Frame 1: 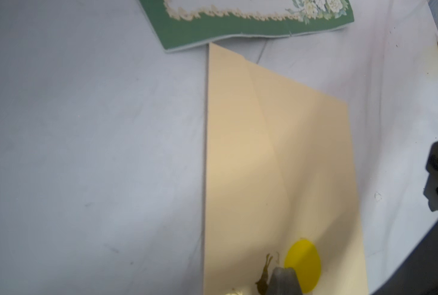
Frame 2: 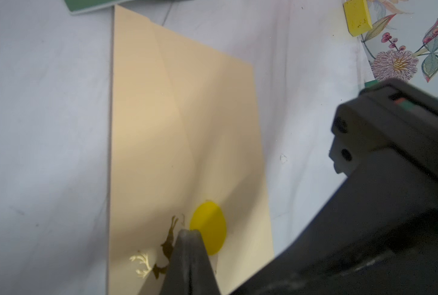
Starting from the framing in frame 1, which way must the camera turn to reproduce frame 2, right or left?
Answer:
right
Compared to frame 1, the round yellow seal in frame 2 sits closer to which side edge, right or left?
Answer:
left
